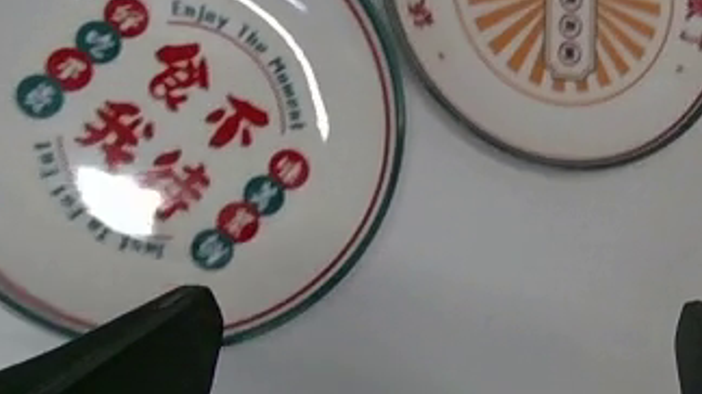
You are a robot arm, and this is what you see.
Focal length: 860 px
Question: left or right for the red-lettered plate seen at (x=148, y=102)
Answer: left

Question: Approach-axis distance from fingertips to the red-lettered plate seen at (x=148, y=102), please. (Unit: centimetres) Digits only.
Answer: 18.5

